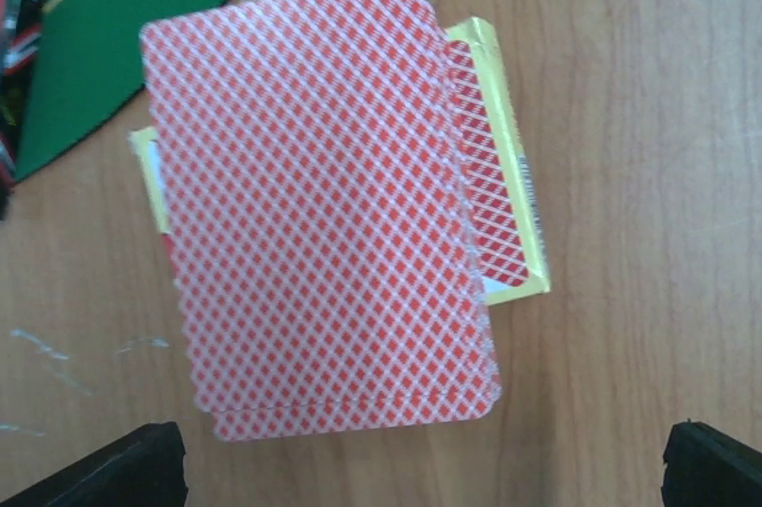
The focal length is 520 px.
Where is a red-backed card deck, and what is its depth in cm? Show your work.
Location: (324, 254)
Edges: (170, 235), (465, 190)
Span in the image = √((465 − 170)² + (235 − 190)²) = 298 px
Physical span ≈ 6.6 cm
Depth = focal length × physical span ÷ span in the image = 520 × 6.6 ÷ 298 = 11.5 cm
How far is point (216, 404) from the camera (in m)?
0.118
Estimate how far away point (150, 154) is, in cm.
13.0
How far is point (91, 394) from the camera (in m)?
0.161
